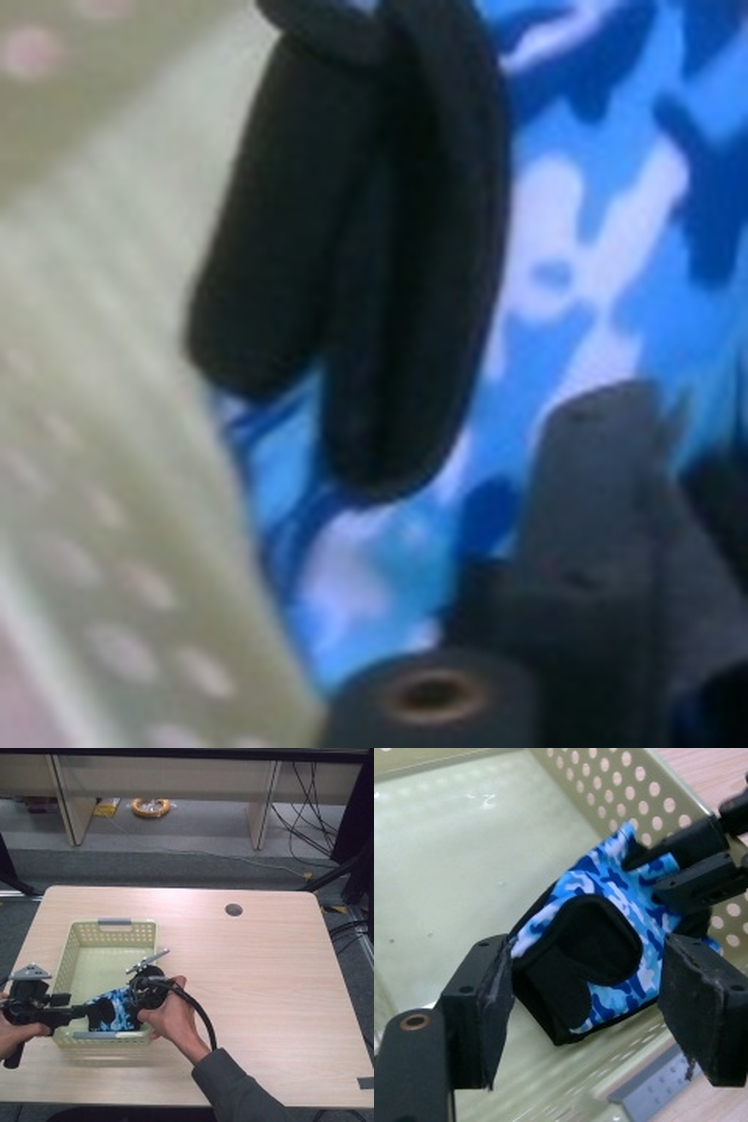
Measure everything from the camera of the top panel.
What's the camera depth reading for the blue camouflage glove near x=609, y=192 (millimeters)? 103 millimeters
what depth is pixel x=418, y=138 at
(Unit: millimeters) 119 millimeters
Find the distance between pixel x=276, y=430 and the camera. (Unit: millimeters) 139 millimeters
